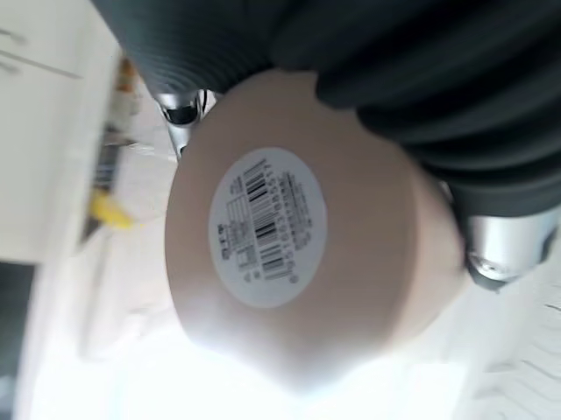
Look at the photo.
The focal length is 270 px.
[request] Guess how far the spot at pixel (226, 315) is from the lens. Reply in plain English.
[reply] 0.081 m or so.
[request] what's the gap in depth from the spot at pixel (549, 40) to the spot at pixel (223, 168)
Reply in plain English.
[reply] It's 0.042 m farther away.
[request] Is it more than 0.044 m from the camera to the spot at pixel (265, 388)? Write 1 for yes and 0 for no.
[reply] 1
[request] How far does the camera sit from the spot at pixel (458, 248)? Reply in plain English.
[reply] I'd say 0.078 m.
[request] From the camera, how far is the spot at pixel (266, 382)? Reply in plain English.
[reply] The depth is 0.074 m.
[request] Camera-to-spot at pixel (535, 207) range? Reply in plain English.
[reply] That's 0.062 m.
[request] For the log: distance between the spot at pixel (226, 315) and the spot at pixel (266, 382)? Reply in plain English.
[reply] Just about 0.021 m.
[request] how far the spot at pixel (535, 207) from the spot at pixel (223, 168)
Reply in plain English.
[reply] Around 0.080 m, point to point.
